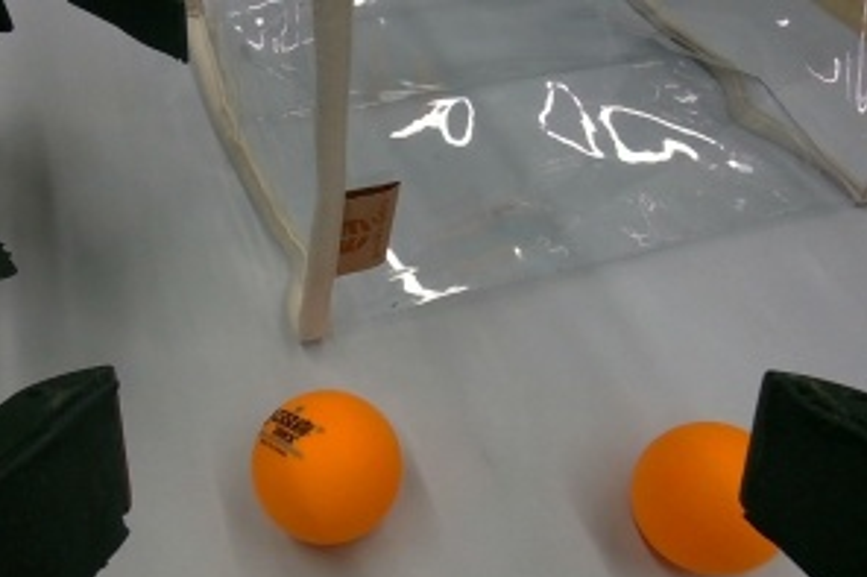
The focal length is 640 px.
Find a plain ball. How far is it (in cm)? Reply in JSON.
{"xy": [698, 496], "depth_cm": 15.8}
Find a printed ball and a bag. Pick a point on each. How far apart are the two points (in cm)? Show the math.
Printed ball: at (326, 467), depth: about 15.2 cm
Bag: at (326, 144), depth: about 14.6 cm
Offset in the image plane: about 7.5 cm
Depth offset = 15.2 - 14.6 = 0.6 cm
Distance = sqrt(offset in the image plane^2 + depth offset^2) = sqrt(7.5^2 + 0.6^2) = 7.5 cm
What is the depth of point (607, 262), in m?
0.242
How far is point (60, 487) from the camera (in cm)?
6.9
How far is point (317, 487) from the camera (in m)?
0.152
